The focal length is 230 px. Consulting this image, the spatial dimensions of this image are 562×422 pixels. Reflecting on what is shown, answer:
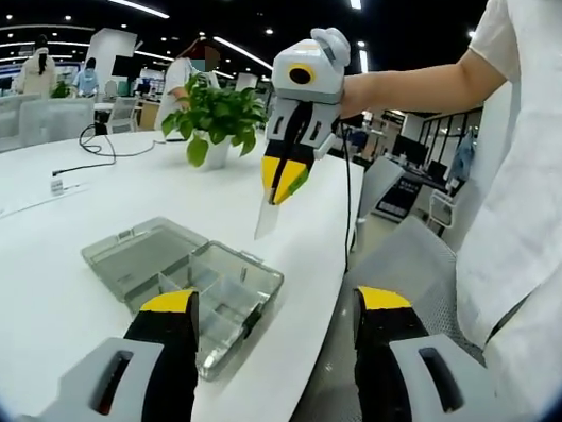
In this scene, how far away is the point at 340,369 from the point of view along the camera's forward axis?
202mm

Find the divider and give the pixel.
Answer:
[266,220]

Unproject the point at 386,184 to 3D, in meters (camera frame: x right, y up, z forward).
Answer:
(0.570, 0.135, 1.112)

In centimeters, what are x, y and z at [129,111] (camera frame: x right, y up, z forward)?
(-208.1, 132.8, 231.9)

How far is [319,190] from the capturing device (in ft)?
2.678

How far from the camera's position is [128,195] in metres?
0.433

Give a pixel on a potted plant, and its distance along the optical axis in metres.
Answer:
(209, 122), 0.625 metres

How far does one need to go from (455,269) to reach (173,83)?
5.513ft

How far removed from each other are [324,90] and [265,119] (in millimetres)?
553

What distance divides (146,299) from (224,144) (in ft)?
2.022

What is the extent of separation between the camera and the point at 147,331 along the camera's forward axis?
0.066m

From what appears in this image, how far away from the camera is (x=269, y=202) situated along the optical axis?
22.7 centimetres

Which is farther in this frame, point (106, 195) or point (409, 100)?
point (106, 195)

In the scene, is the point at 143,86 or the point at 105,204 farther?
the point at 143,86

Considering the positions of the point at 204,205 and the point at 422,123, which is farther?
the point at 422,123

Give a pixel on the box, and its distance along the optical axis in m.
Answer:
(247, 320), 0.203 m

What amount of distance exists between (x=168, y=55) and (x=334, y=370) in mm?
6551

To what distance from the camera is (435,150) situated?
429.4 centimetres

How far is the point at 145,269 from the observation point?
0.789 ft

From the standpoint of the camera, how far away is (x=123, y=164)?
57.8 centimetres
